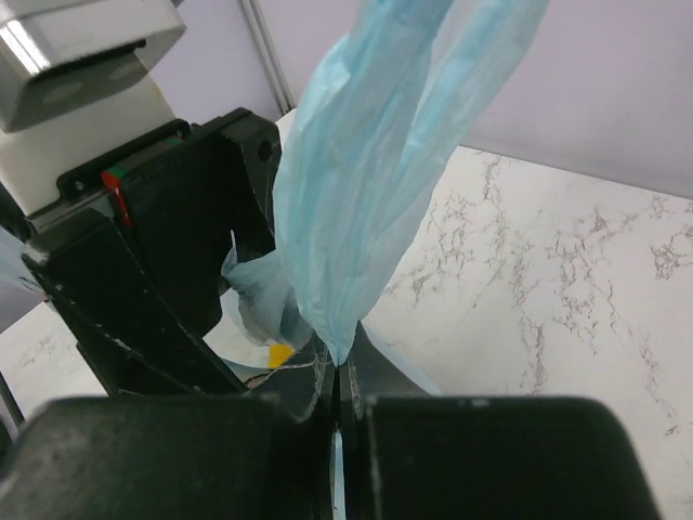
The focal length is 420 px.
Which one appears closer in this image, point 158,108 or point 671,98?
point 158,108

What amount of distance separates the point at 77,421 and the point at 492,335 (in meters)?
0.466

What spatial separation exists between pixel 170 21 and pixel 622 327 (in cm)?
47.4

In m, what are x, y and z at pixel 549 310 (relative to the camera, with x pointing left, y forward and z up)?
(-0.224, 0.460, -0.054)

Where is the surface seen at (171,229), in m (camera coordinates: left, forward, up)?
(0.063, 0.154, 0.012)

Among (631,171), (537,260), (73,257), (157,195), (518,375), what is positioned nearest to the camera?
(73,257)

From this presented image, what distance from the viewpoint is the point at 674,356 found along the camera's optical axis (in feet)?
1.298

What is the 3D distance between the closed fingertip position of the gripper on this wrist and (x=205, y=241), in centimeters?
6.7

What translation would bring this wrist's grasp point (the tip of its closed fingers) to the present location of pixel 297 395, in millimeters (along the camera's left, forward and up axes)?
(7, -72, -4)

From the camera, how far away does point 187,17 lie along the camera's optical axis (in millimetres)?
754

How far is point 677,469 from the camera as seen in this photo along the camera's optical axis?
1.112 ft

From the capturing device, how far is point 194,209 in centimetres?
16.0

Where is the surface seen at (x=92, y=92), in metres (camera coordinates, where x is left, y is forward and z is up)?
(0.073, 0.121, 0.049)

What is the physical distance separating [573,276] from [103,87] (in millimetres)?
492

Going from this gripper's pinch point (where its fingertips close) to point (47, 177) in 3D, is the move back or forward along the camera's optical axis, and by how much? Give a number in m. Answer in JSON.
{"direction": "back", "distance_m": 0.025}

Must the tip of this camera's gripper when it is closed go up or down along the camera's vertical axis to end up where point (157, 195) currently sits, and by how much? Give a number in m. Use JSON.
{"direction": "up", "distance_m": 0.043}

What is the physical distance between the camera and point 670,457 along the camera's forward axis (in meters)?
0.345

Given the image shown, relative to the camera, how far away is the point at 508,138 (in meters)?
0.650

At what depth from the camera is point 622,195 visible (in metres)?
0.542

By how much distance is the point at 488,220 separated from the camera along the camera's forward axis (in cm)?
57.0

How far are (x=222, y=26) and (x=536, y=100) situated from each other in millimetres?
594

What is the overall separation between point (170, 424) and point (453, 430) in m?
0.022

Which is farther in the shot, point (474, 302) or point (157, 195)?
point (474, 302)

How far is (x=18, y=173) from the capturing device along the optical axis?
0.119 meters

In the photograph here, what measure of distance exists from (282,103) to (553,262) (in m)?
0.702

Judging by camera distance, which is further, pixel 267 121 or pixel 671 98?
pixel 671 98

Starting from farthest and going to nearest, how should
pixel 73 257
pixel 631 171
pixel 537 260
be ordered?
pixel 631 171
pixel 537 260
pixel 73 257
